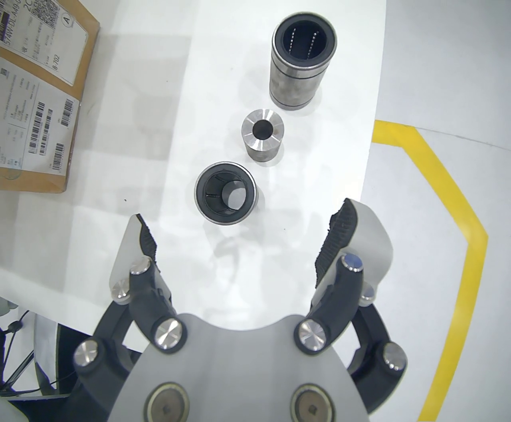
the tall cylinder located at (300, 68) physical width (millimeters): 47
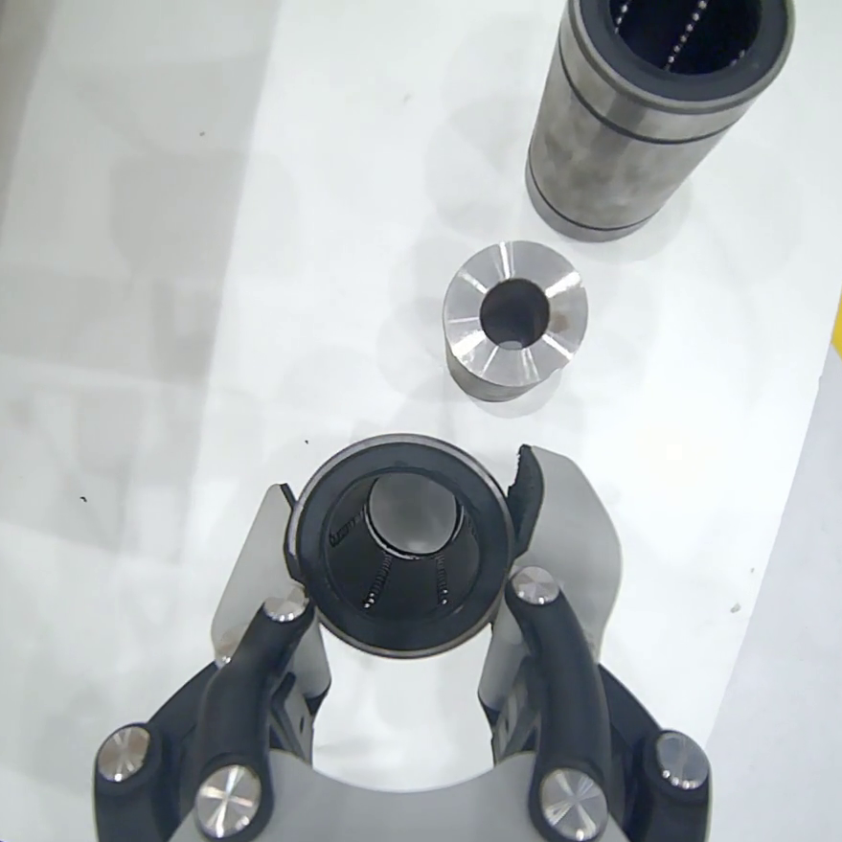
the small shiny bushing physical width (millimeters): 38
